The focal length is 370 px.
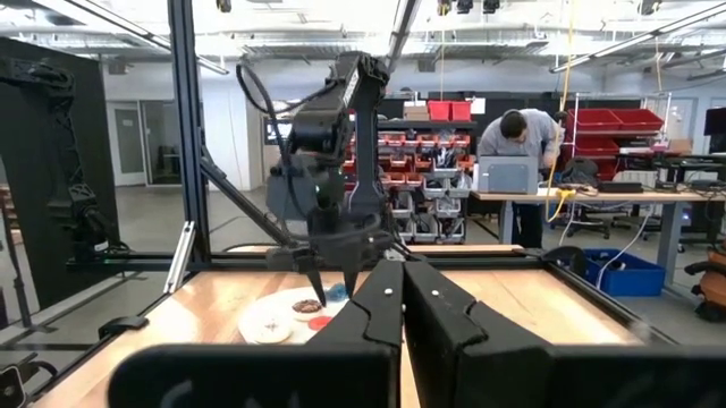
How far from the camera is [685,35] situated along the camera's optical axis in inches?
176.74

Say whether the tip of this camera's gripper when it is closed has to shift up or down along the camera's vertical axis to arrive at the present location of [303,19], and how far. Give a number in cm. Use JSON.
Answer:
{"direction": "up", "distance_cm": 229.2}

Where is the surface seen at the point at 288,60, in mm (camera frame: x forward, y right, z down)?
(5023, -1032, -2005)

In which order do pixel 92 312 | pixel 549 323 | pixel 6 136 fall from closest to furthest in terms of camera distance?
pixel 549 323
pixel 6 136
pixel 92 312

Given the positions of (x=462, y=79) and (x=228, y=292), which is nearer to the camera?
(x=228, y=292)

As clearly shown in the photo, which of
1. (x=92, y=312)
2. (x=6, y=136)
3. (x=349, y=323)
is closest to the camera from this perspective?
(x=349, y=323)

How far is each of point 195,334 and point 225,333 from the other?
0.04 m

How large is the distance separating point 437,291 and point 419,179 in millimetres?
2202

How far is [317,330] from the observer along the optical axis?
1.656ft

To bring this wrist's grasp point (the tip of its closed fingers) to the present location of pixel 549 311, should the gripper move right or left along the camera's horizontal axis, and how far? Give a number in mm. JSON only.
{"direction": "right", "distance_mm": 280}

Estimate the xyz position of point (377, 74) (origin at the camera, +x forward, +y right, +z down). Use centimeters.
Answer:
(66.4, 2.5, -24.0)

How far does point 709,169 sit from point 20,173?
4.84 metres

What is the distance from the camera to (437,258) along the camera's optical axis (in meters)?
0.78

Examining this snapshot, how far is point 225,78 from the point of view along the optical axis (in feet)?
15.49

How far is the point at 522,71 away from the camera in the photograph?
4.89 m

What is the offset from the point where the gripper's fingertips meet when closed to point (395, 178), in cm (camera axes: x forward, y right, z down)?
(213.6, 18.4, -18.6)

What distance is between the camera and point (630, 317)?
0.51 m

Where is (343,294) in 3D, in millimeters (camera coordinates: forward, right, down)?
(615, -34, 148)

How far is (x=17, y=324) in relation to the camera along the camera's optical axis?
232.7 centimetres

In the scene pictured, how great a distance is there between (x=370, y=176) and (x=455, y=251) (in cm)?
28.9

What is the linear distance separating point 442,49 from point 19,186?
14.333 ft

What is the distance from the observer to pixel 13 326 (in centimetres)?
229.7

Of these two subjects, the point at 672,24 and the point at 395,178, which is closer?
the point at 395,178

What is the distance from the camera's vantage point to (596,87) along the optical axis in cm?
490.1

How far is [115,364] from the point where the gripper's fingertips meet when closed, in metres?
0.51

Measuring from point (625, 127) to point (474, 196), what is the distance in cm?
206.9

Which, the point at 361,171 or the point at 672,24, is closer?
the point at 361,171
